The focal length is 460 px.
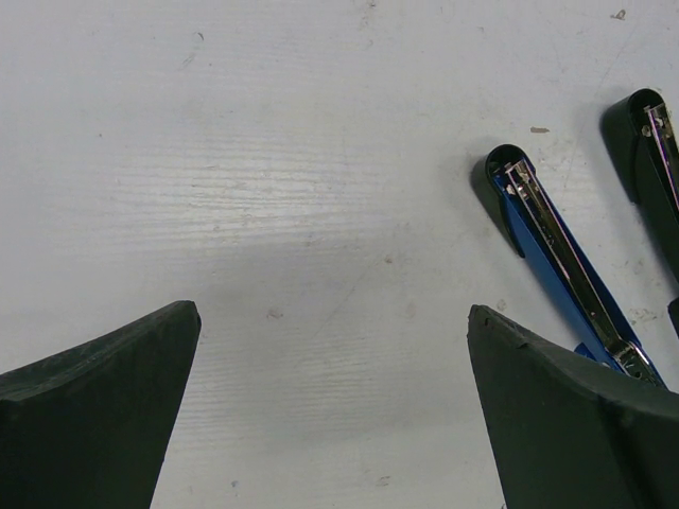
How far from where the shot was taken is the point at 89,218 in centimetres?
23.9

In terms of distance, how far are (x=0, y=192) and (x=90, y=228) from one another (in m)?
0.046

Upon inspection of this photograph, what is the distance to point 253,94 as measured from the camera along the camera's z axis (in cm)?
25.1

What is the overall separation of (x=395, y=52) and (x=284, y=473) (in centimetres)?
24.9

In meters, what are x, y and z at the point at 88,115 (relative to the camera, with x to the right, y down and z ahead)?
(-0.129, -0.072, 0.237)

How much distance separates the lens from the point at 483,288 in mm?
277

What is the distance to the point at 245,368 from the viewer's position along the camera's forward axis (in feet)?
0.836

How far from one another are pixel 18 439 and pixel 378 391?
217 mm

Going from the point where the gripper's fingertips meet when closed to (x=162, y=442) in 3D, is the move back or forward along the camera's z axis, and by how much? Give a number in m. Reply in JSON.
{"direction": "back", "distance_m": 0.026}

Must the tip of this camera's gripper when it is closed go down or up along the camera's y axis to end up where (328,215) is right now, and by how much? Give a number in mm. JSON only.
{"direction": "up", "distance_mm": 41}

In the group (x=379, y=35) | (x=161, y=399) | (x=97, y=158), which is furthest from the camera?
(x=379, y=35)

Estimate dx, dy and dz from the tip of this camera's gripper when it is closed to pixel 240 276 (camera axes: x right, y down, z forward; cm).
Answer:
(-5.2, -0.7, 10.3)

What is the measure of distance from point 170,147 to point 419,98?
142mm

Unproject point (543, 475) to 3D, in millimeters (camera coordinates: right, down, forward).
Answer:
(41, 44, 90)

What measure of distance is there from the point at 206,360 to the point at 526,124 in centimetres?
23.3

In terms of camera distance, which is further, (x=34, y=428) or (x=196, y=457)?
(x=196, y=457)

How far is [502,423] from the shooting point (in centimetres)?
11.4

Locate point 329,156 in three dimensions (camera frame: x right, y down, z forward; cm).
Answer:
(-0.5, -5.5, 25.9)

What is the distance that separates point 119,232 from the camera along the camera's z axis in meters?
0.242

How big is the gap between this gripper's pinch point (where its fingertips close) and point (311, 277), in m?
0.111

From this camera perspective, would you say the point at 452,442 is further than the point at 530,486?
Yes

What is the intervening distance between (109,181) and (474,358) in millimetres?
202

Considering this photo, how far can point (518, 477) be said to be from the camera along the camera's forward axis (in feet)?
0.341

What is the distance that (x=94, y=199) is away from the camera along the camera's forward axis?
0.784ft

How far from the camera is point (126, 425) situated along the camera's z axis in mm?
102

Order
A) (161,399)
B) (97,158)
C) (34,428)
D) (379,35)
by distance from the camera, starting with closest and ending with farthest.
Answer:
(34,428)
(161,399)
(97,158)
(379,35)

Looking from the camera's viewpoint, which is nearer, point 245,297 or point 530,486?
point 530,486
